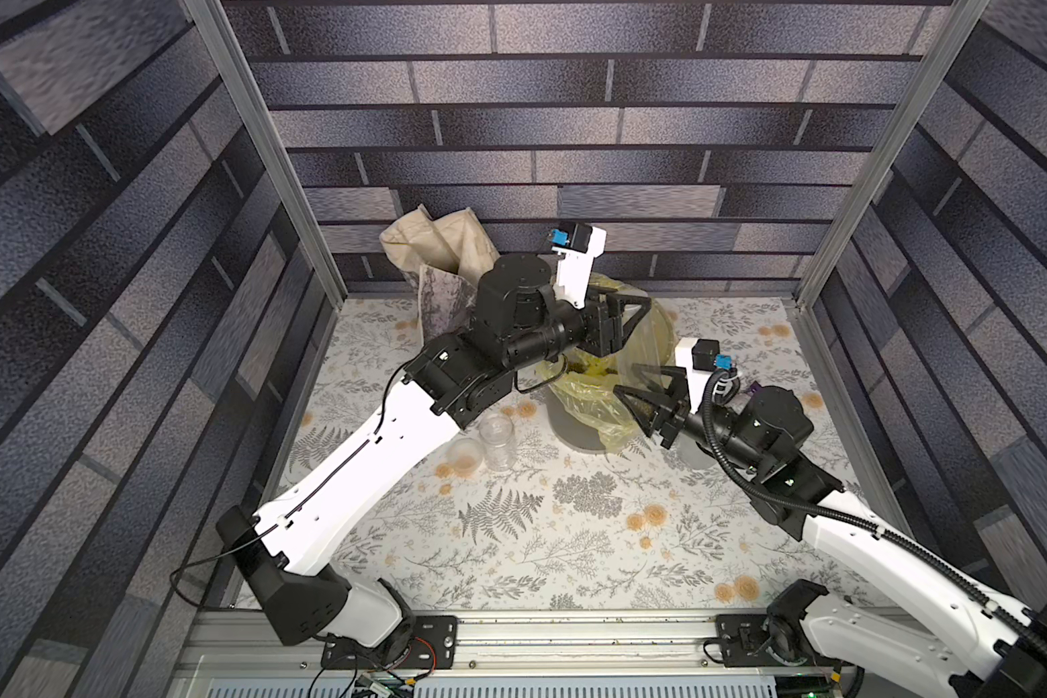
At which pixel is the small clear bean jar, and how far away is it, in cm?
(501, 451), 93.9 cm
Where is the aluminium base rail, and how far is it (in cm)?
(794, 631), 65.5 cm
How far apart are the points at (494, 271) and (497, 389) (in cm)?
11.4
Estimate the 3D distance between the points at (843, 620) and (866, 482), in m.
0.437
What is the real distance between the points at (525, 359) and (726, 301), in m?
0.871
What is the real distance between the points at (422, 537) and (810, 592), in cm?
61.6
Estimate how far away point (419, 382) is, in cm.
45.8
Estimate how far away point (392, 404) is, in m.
0.450
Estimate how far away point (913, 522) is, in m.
0.916
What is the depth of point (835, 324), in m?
1.174
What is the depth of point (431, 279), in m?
0.898
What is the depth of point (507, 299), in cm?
44.0
